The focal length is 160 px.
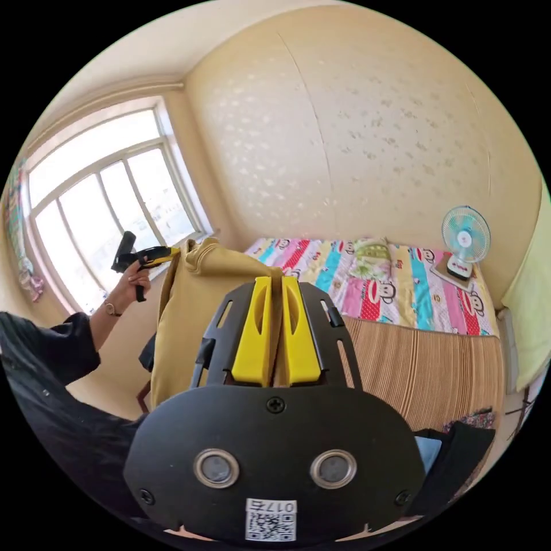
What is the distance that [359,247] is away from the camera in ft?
4.829

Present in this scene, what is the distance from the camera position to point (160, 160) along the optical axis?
159.1cm

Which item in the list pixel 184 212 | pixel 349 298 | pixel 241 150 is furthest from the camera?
pixel 184 212

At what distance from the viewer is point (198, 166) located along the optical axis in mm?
1818

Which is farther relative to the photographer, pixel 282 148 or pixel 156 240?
pixel 156 240

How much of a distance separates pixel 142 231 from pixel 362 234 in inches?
107.17

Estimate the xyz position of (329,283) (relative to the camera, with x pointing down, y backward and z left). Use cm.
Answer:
(2.2, -129.1, -47.8)

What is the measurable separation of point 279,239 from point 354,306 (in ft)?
4.601

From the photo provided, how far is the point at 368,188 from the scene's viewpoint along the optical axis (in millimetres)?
1212

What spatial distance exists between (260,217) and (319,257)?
1.040 m

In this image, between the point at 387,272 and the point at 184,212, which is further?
the point at 184,212

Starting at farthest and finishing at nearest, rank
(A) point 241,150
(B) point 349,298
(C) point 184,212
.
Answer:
(C) point 184,212
(A) point 241,150
(B) point 349,298

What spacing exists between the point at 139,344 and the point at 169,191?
84.66 inches

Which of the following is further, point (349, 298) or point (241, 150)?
point (241, 150)

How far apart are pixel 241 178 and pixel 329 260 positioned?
59.50 inches

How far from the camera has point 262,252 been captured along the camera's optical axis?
6.604ft

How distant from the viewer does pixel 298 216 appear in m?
1.821

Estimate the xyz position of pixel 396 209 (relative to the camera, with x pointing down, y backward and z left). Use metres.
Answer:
(-0.675, -1.180, -1.185)

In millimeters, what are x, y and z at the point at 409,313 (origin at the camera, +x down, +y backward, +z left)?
(218, -839, -924)

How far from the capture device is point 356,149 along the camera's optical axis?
102.3 centimetres

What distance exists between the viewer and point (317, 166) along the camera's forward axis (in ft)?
4.342

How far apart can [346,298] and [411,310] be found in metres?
0.485

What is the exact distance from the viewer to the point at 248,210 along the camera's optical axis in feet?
7.016
